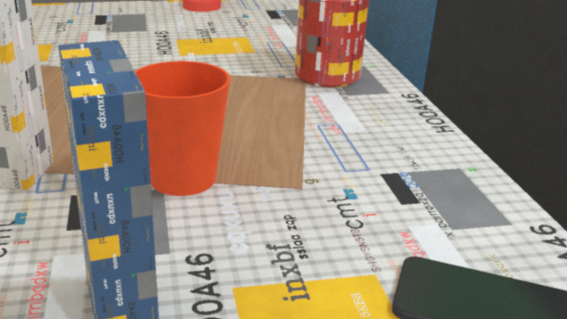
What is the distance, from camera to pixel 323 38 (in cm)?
81.1

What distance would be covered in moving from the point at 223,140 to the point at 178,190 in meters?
0.123

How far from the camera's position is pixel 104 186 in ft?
1.136

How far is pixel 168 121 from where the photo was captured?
54.7 centimetres

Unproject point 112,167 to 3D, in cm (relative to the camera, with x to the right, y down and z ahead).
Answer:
(-9.2, 0.5, 34.3)

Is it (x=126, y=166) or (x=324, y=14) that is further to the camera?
(x=324, y=14)

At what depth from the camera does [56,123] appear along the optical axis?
28.29 inches

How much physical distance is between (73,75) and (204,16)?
0.802 metres

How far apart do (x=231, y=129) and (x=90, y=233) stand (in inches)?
14.91

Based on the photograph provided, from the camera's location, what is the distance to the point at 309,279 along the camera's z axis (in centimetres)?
50.1

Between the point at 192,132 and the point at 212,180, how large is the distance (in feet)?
0.228

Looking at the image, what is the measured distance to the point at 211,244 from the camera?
1.749ft

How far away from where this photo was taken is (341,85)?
84.7 centimetres

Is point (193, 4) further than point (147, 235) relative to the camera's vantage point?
Yes

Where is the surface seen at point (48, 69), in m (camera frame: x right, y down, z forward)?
(-0.322, -0.123, 0.864)

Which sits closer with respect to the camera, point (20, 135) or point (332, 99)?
point (20, 135)

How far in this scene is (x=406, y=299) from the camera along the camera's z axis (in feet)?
1.553
